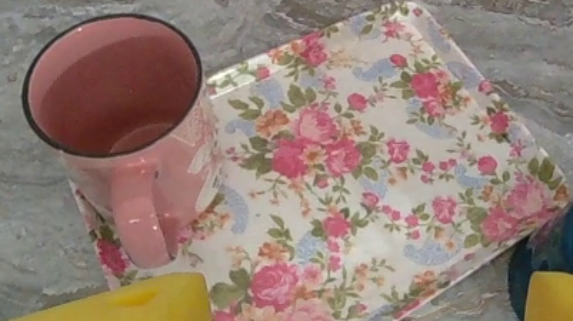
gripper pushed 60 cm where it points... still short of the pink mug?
Nope.

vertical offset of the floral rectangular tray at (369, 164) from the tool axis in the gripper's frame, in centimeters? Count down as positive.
15

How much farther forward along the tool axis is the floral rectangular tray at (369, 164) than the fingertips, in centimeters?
27

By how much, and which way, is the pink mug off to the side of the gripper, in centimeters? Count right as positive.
-15

